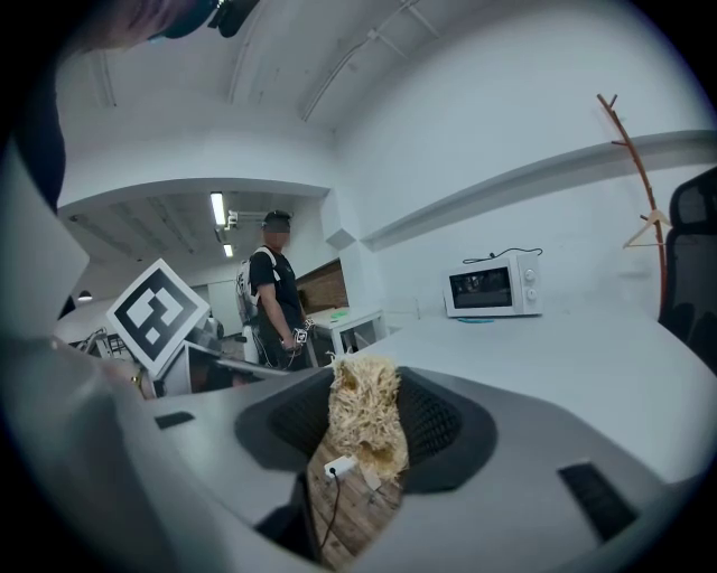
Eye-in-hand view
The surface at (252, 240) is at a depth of 14.8 feet.
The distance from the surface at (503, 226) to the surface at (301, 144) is 7.0 feet.
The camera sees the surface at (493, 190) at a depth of 2.8 feet.
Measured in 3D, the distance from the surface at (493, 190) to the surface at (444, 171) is 1.2 feet.
